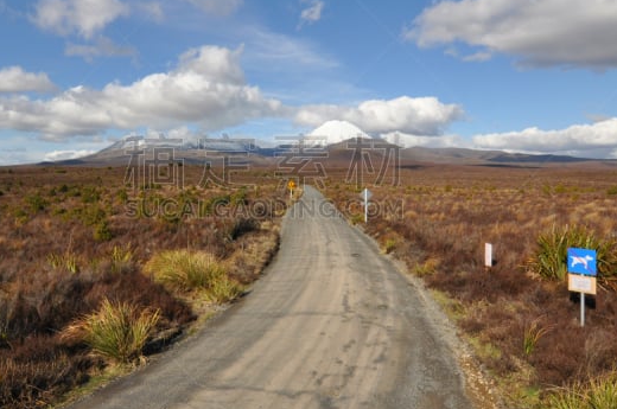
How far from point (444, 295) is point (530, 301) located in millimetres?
2049

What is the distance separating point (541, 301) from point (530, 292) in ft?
1.33

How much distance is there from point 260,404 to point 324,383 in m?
1.13

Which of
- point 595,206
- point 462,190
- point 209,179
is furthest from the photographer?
point 209,179

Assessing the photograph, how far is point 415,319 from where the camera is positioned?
948cm

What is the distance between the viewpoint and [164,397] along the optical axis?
5526mm

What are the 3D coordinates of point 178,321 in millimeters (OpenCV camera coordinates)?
(-2855, 2542, 8686)

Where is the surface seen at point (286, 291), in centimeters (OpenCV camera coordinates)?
(-67, 239, 1144)

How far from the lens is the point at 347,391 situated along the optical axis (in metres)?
5.99

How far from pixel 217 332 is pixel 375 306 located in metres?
3.96

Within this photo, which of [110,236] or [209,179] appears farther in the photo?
[209,179]

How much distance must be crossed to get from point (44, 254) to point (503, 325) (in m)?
13.6

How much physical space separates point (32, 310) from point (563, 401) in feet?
28.0

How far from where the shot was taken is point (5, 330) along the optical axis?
257 inches

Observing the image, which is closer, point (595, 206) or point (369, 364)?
point (369, 364)

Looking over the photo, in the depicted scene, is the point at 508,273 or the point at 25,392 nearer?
the point at 25,392

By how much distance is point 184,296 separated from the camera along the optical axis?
10.7m

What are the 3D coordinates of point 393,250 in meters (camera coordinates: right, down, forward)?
(3.38, 1.87, 17.36)

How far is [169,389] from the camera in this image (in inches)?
227

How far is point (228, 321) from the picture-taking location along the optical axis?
8945mm

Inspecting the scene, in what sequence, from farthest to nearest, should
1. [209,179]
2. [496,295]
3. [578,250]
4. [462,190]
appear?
[209,179]
[462,190]
[496,295]
[578,250]

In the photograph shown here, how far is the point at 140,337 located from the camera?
694 cm

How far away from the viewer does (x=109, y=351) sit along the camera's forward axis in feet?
21.7
